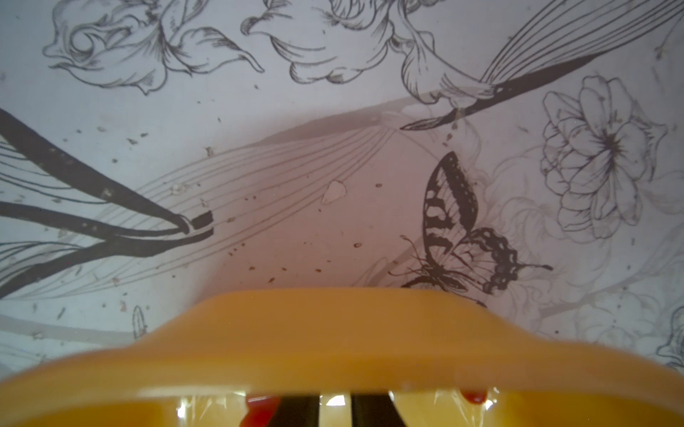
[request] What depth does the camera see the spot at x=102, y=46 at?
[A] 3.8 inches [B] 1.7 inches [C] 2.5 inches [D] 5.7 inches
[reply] A
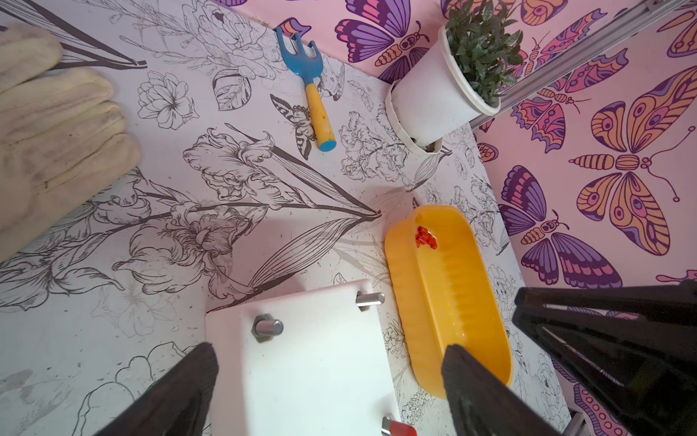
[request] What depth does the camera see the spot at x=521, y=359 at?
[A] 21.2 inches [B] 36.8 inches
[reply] A
